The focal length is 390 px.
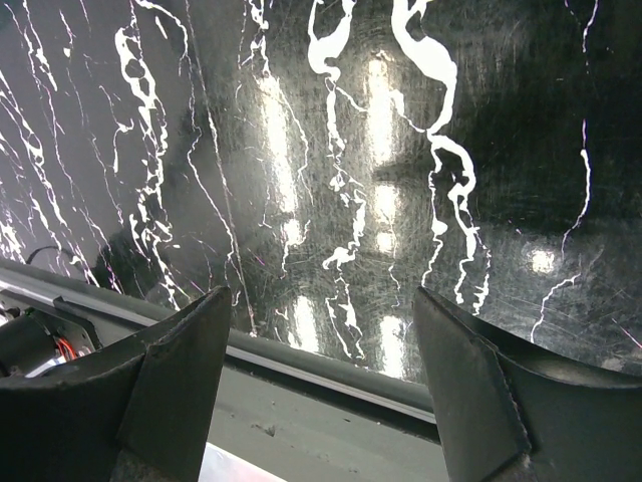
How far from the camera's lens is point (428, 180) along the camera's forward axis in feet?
0.565

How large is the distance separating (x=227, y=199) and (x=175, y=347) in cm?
15.4

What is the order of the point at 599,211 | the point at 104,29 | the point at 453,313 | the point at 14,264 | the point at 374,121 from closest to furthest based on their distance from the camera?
the point at 453,313
the point at 599,211
the point at 374,121
the point at 104,29
the point at 14,264

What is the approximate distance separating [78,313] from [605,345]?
466 mm

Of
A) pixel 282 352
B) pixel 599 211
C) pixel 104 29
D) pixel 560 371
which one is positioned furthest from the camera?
pixel 282 352

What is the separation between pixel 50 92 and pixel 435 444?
35.4 centimetres

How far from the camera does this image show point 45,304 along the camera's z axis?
454mm

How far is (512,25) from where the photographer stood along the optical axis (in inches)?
5.27

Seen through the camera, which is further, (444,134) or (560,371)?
(444,134)

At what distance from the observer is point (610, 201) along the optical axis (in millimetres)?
142

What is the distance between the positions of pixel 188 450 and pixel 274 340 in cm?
18.1

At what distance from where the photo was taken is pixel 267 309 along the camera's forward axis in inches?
10.45

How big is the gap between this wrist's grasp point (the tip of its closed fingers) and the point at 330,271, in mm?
74

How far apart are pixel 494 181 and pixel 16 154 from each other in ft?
1.273

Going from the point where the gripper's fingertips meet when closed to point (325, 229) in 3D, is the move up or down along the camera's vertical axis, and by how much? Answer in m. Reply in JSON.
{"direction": "up", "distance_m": 0.028}

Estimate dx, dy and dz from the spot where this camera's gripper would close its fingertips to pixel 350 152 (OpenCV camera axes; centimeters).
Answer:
(1.4, -6.3, 3.5)

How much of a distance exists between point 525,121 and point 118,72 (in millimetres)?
227

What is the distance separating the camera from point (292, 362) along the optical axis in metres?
0.286

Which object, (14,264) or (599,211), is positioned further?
(14,264)

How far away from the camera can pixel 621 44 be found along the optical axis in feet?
0.402

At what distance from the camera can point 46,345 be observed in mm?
444

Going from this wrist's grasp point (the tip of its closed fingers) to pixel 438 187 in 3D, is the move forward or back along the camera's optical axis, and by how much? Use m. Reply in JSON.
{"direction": "forward", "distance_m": 0.022}

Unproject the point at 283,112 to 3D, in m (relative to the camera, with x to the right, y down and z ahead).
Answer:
(-0.020, -0.065, 0.193)

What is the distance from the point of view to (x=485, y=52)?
14.1cm

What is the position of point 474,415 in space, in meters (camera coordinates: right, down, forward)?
(0.035, 0.039, 0.091)

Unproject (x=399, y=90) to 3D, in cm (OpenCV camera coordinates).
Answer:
(3.1, -6.4, 16.2)

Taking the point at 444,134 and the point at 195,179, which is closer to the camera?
the point at 444,134
